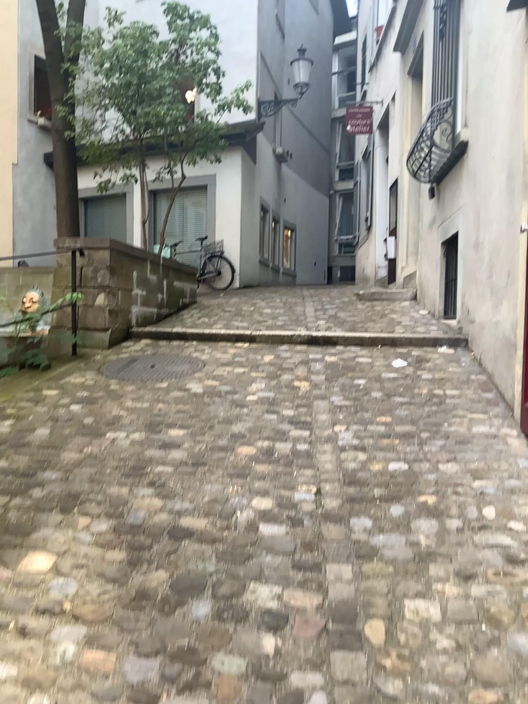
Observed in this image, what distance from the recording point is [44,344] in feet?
14.2

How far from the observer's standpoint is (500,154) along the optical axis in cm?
376

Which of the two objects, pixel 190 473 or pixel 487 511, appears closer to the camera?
pixel 487 511

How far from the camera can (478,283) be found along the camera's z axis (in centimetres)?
418

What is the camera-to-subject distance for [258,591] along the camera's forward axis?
5.67 feet

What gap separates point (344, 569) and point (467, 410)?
5.11 feet

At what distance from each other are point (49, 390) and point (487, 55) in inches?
131

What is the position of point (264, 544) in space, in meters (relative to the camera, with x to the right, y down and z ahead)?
(0.00, 0.67, 1.96)

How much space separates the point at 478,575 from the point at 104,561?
115 centimetres

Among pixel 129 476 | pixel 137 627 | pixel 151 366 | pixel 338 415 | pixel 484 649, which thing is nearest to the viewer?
pixel 484 649

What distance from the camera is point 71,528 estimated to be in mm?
2016

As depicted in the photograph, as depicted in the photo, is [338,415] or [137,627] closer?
[137,627]

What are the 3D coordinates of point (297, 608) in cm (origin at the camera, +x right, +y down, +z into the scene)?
(10, 75, 166)

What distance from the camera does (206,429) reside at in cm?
287

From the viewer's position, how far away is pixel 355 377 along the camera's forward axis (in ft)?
12.2

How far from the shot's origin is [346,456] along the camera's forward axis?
2.60 meters

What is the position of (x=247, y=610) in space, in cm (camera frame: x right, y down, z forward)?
(-4, 75, 165)

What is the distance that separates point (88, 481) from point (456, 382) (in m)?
2.25

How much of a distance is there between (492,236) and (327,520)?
2.68 meters

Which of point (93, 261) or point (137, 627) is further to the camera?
point (93, 261)

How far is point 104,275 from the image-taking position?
4.63 metres

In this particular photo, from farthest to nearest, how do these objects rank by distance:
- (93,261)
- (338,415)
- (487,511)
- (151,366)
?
(93,261) → (151,366) → (338,415) → (487,511)

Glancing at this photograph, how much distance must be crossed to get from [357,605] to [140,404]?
1834 mm
